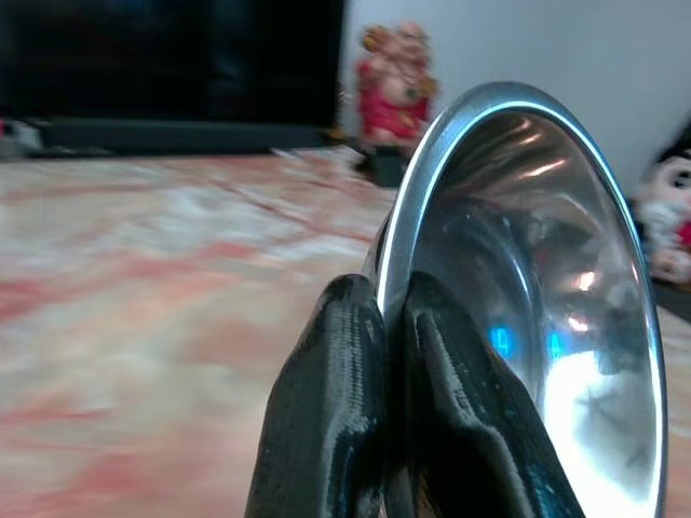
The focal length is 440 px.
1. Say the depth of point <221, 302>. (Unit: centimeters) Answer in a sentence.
Seen from the camera, point <221, 302> lies at a depth of 36.8 centimeters.
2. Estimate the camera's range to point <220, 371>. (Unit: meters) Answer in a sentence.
The range from the camera to point <220, 371> is 0.296 meters.
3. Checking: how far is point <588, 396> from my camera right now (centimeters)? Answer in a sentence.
The estimated depth of point <588, 396> from the camera is 18.7 centimeters.
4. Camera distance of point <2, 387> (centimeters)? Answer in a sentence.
Looking through the camera, point <2, 387> is about 26.5 centimeters away.
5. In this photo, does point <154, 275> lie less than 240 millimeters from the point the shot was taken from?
No.
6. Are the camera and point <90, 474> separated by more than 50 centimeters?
No.
